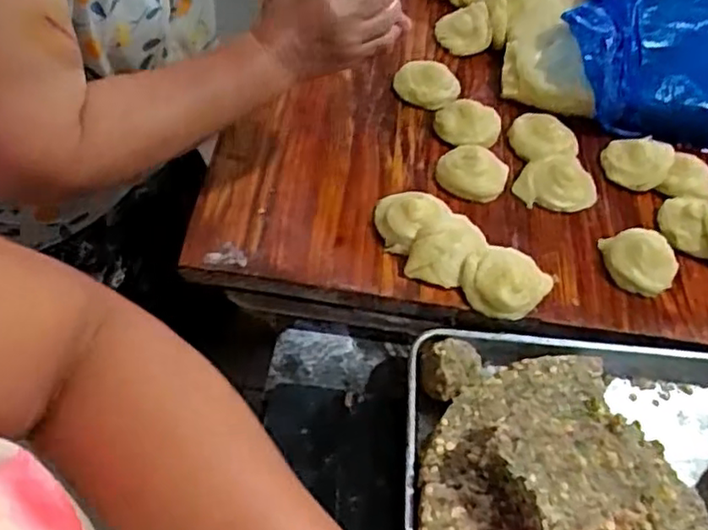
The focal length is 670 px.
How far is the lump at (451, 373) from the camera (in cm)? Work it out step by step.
Edge pixels: (419, 369), (483, 369)
True size ≈ 6.2 cm
Apparent size = 483 − 419 = 64 px
Depth = focal length × true size ÷ apparent size = 670 × 6.2 ÷ 64 = 64.9 cm
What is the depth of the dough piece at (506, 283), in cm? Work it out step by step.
Edge pixels: (459, 282), (553, 282)
True size ≈ 9.9 cm
Apparent size = 553 − 459 = 94 px
Depth = focal length × true size ÷ apparent size = 670 × 9.9 ÷ 94 = 70.6 cm
